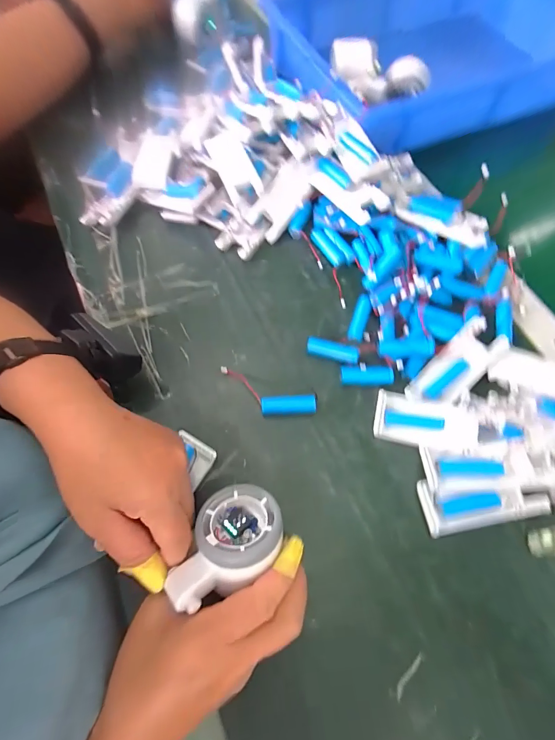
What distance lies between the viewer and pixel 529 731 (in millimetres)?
237

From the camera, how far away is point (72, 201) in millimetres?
449

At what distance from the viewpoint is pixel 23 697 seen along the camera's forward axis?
0.185 metres

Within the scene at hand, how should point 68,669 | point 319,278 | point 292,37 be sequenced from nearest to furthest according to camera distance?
point 68,669 < point 319,278 < point 292,37

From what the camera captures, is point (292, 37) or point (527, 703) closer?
point (527, 703)

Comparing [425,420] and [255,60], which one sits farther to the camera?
[255,60]

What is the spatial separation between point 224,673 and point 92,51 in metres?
0.714

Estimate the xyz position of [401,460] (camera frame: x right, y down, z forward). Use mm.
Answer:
(111, 81, 306)

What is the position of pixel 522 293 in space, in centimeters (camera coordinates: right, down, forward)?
(26.4, -8.3, 36.8)

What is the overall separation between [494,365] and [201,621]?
32.3cm

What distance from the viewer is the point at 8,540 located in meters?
0.208

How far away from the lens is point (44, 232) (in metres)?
0.627

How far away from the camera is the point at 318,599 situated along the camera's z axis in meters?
0.269

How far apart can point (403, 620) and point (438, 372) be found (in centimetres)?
21.0

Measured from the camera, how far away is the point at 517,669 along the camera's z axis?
25.1 cm

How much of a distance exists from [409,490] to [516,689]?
14.8 centimetres

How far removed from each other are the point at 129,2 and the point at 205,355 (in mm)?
665

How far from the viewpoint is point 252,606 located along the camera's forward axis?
0.703 ft

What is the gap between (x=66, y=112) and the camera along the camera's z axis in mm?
467

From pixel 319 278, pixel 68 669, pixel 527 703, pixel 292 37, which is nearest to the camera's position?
pixel 68 669

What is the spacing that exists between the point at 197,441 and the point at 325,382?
0.131m

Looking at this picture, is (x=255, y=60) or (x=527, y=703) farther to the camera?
(x=255, y=60)

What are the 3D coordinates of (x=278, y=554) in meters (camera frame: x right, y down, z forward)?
(0.001, 0.124, 0.229)
